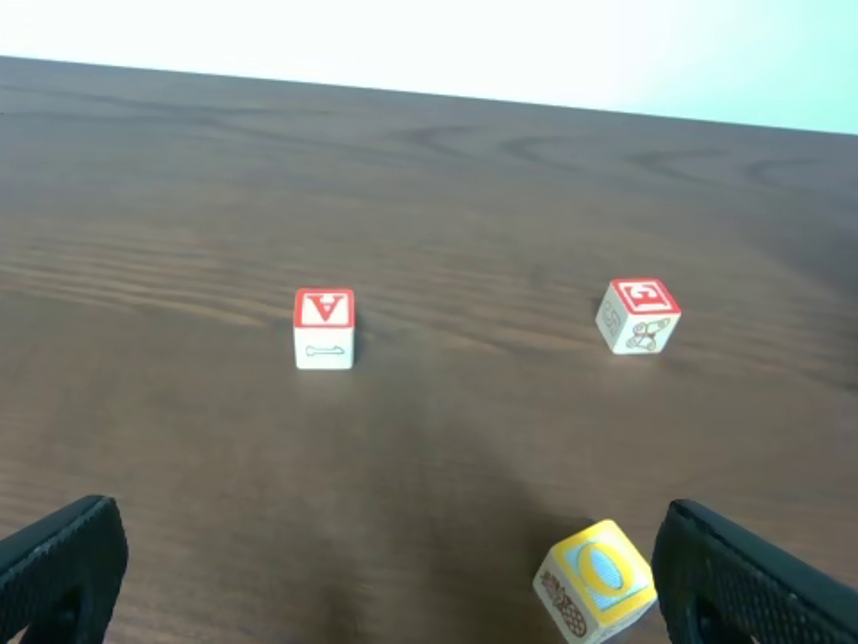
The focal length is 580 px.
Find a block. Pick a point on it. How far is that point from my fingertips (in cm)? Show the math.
Where the fingertips would meet: at (379, 529), depth: about 9.5 cm
Block: at (592, 582), depth: about 20.2 cm
Forward = object depth - fingertip depth = 20.2 - 9.5 = 10.7 cm
Right of the fingertips: about 7.3 cm
Down from the fingertips: about 5.7 cm
Distance = sqrt(forward^2 + right^2 + down^2) = sqrt(10.7^2 + 7.3^2 + 5.7^2) = 14.2 cm
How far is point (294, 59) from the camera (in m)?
0.584
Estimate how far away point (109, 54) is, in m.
0.596
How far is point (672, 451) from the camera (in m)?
0.281
